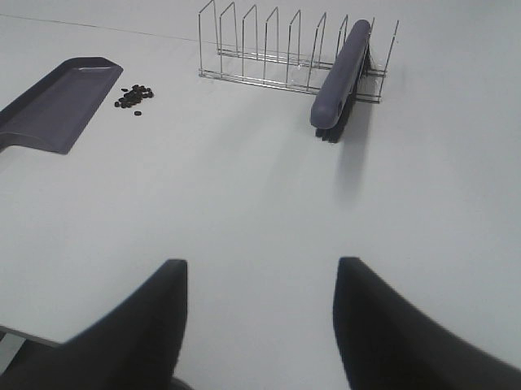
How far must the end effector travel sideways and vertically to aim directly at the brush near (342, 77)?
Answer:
Right by 9.9 centimetres and up by 1.8 centimetres.
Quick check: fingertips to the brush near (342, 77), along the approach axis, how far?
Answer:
Around 36.3 centimetres.
